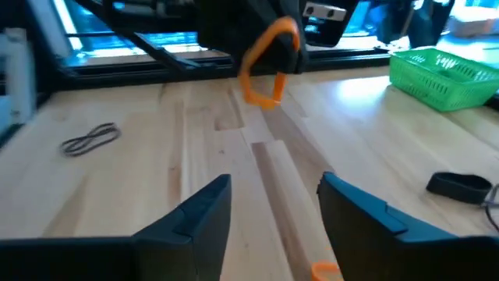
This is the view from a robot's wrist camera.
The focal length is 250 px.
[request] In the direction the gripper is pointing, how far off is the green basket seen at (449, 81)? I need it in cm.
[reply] 28.3
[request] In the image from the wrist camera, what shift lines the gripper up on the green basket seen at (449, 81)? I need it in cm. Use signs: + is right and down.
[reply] (+27.7, -0.7)
